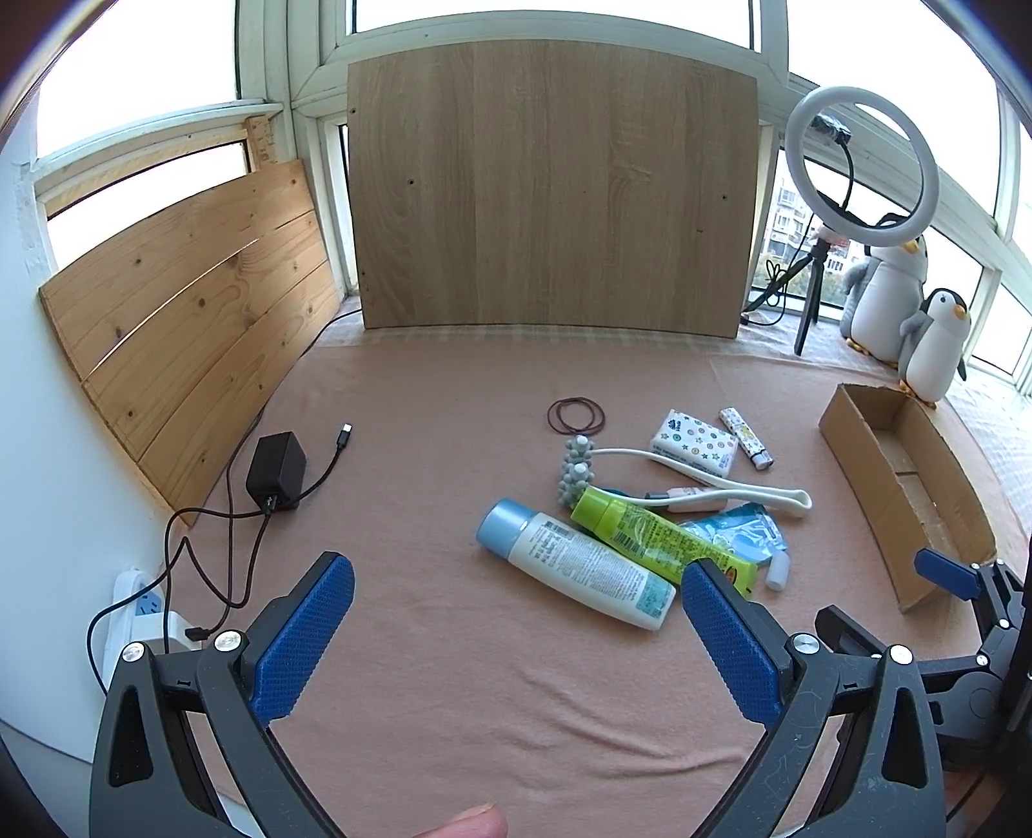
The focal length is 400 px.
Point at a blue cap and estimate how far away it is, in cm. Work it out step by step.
Pixel: (507, 519)
Endpoints: (488, 549), (518, 503)
Span in pixels = sqrt((518 - 488)^2 + (549 - 503)^2) = 55 px
Real span: about 4.0 cm
Distance = focal length * real span / span in pixels = 400 * 4.0 / 55 = 29.1 cm
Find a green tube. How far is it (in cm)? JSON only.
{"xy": [643, 536], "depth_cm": 26.8}
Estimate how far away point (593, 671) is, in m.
0.223
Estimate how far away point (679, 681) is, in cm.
21.1
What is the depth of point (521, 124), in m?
0.376
